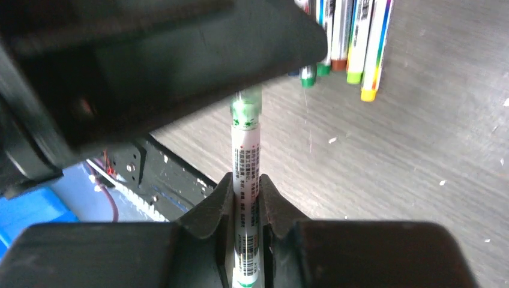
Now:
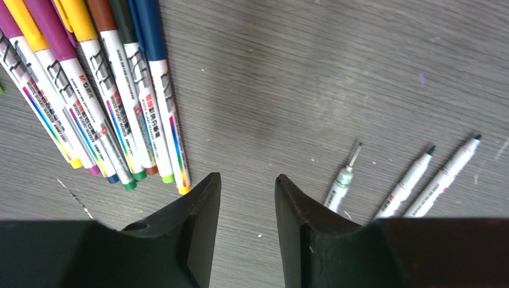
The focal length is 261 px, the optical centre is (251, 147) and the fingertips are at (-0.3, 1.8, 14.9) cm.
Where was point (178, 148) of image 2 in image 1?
[383, 37]
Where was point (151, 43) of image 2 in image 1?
out of view
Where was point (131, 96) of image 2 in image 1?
out of view
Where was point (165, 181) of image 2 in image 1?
[350, 81]
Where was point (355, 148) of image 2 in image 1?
out of view
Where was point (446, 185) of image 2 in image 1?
out of view
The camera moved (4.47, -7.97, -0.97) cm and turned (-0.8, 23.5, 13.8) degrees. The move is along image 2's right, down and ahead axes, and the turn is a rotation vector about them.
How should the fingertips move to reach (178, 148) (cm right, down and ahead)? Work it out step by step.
In image 1: (383, 37)
Lens distortion: small
With the camera's turn undone = (383, 37) rotated by (0.8, -23.5, -13.8) degrees = (241, 29)
Disparity in y = 29 − 148 = -119 px
Pixels from centre = 29 − 147 = -118 px
Depth = (focal length × move down − pixels from centre × move ahead) / disparity = (261 × (-7.97) − (-118) × (-0.97)) / (-119) = (-2080.17 − 114.46) / (-119) = -2194.63 / (-119) = 18.4 cm
Right of the camera = (x − centre x) × depth / focal length = (178 − 251) × 18.4 / 261 = -5.1 cm
Down from the camera = (y − centre y) × depth / focal length = (148 − 147) × 18.4 / 261 = 0.1 cm
Offset = (right, down, depth) − fingertips = (-5.1, 0.1, 18.4) − (-0.3, 1.8, 14.9) = (-4.8, -1.7, 3.5) cm
Is that point where the fingertips would close? no
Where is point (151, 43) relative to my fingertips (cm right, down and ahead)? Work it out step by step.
In image 1: out of view, so can't triangulate
Depth by eye ≈ 14.7 cm
Right of the camera = (x − centre x) × depth / focal length = (151 − 251) × 14.7 / 261 = -5.6 cm
Down from the camera = (y − centre y) × depth / focal length = (43 − 147) × 14.7 / 261 = -5.9 cm
Offset = (right, down, depth) − fingertips = (-5.6, -5.9, 14.7) − (-0.3, 1.8, 14.9) = (-5.3, -7.7, -0.2) cm
Is that point where the fingertips would close? no
